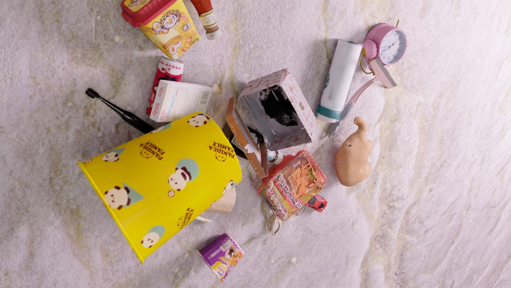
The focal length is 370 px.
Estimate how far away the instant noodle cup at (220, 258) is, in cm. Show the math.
Edges: (198, 250), (223, 281)
True size ≈ 11.2 cm
Size in the image = √((223 - 198)² + (281 - 250)²) = 40 px
Depth = focal length · true size / size in the image = 370 · 11.2 / 40 = 103.6 cm
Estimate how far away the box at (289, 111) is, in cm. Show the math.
Edges: (280, 86), (292, 131)
True size ≈ 12.5 cm
Size in the image = √((292 - 280)² + (131 - 86)²) = 47 px
Depth = focal length · true size / size in the image = 370 · 12.5 / 47 = 98.4 cm
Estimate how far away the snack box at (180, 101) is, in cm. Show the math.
Edges: (153, 101), (209, 101)
True size ≈ 12.1 cm
Size in the image = 209 - 153 = 56 px
Depth = focal length · true size / size in the image = 370 · 12.1 / 56 = 79.9 cm
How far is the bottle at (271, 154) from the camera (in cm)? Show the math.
Edges: (223, 126), (278, 164)
True size ≈ 17.7 cm
Size in the image = √((278 - 223)² + (164 - 126)²) = 67 px
Depth = focal length · true size / size in the image = 370 · 17.7 / 67 = 97.7 cm
